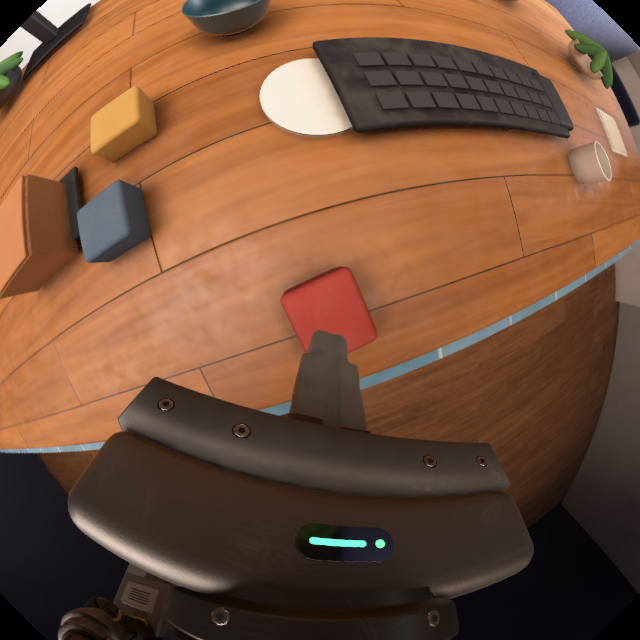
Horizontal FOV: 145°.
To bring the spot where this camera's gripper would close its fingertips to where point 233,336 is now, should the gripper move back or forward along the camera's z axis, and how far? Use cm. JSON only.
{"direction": "forward", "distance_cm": 16.1}

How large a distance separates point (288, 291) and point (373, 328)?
97 millimetres

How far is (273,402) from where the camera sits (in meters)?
0.337

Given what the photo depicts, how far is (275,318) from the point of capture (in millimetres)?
312

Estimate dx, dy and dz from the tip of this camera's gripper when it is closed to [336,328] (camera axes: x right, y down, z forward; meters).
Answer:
(0.013, -0.007, 0.107)

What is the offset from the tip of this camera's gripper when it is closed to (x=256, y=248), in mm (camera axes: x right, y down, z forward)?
(-81, -103, 140)

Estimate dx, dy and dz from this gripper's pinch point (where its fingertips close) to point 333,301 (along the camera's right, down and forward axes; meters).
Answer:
(0.010, -0.035, 0.100)

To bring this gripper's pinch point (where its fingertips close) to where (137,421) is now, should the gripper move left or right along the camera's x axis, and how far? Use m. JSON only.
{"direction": "left", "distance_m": 0.047}

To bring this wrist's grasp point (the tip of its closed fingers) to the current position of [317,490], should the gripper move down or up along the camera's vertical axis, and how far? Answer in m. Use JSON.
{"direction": "down", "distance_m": 0.021}

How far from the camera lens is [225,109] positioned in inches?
9.61

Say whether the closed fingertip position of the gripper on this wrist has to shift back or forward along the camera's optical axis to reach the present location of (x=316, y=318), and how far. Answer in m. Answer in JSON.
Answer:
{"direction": "forward", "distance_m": 0.103}

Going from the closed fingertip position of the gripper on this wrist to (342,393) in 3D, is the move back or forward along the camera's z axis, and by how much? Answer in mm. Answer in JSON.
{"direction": "back", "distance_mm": 55}

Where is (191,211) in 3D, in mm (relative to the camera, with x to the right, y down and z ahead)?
(-164, -138, 274)

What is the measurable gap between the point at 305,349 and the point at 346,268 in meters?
0.093

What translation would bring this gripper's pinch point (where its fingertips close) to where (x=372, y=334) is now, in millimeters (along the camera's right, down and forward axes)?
(52, -1, 111)

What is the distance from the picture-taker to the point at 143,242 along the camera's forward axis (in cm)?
27.5

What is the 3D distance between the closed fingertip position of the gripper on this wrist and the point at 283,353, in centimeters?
18.0

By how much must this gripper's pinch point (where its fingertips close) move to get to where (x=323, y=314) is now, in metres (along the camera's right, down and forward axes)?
(0.000, -0.022, 0.102)

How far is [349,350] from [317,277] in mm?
84

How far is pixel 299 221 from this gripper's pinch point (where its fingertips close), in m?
0.194
